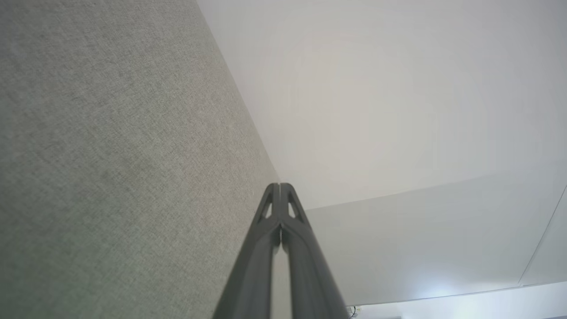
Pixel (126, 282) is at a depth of 134 millimetres.
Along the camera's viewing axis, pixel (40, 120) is 110 millimetres out.
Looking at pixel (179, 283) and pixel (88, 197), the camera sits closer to pixel (88, 197).
